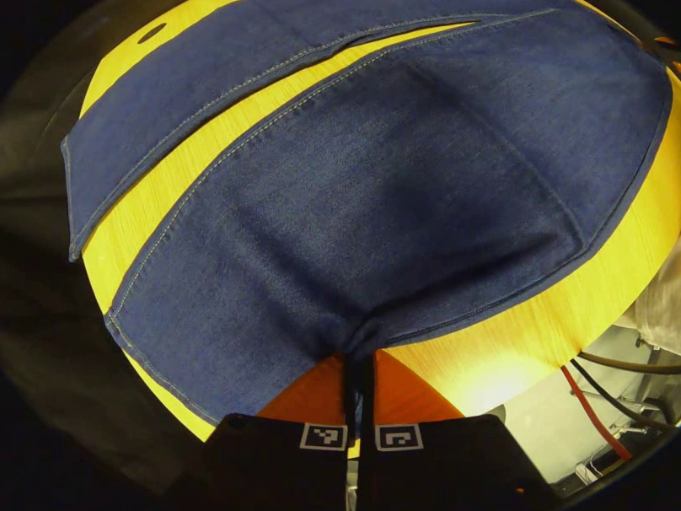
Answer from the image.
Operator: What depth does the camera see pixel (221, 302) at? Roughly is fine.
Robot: 147 millimetres
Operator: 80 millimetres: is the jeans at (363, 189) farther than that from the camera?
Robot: yes
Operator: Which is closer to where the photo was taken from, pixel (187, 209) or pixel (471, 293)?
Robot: pixel (471, 293)
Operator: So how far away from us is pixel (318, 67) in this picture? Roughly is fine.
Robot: 140 millimetres
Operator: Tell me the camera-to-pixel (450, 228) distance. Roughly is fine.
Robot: 124 millimetres
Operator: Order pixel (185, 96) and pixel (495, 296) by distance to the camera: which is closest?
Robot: pixel (495, 296)
